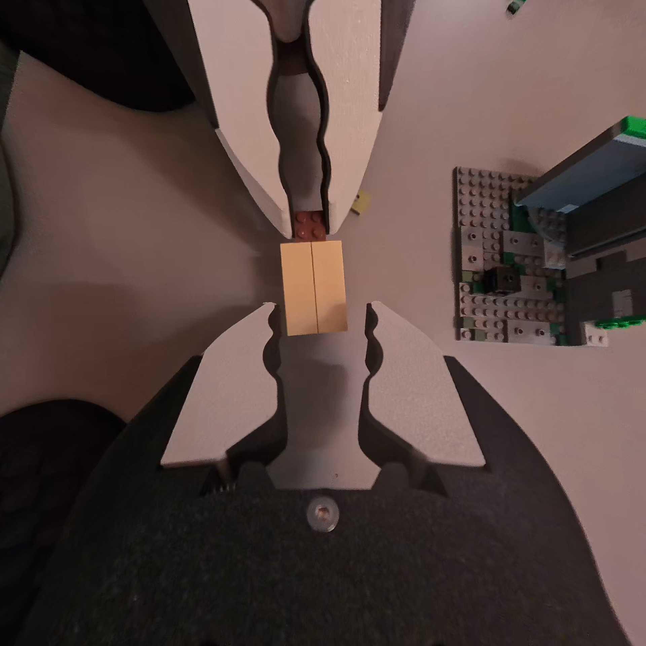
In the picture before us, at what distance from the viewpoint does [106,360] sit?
0.157 m

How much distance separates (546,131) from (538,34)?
3.57 inches

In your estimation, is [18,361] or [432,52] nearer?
[18,361]

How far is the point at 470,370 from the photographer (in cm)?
18.4

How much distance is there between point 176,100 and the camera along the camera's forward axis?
176 mm

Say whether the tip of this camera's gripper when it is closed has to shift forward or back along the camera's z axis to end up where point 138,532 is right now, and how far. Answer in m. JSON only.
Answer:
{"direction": "back", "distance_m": 0.094}

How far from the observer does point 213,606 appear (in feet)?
0.130

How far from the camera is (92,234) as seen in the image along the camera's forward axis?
0.541ft

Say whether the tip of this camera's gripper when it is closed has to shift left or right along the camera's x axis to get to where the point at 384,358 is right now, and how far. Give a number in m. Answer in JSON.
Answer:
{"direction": "right", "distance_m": 0.021}

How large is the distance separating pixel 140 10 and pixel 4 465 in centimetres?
26.4

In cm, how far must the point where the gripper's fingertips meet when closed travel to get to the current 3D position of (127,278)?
12.2

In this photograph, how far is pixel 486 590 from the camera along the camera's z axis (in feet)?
0.134

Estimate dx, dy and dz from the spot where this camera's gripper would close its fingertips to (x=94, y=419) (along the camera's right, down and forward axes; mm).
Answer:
(-122, 60, 1)

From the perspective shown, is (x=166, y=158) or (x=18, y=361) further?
(x=166, y=158)

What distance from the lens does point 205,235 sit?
174mm

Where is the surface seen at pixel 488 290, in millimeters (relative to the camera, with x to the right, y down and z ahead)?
(111, -22, 182)

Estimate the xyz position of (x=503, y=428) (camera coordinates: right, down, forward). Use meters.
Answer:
(0.046, 0.027, 0.069)

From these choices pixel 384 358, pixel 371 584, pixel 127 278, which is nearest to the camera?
pixel 371 584

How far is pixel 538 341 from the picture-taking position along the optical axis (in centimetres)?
18.6

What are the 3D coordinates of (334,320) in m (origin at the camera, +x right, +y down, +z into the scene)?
(0.006, -0.002, 0.145)

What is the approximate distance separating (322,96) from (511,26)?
9.68 inches

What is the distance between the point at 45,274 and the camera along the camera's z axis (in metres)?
0.159

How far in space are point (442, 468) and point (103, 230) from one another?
21.2 centimetres

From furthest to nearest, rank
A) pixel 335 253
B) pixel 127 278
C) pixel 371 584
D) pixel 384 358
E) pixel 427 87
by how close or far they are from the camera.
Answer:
1. pixel 427 87
2. pixel 127 278
3. pixel 335 253
4. pixel 384 358
5. pixel 371 584

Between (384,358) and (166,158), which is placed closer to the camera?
(384,358)

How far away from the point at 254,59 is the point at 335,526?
147 millimetres

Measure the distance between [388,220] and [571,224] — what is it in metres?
0.131
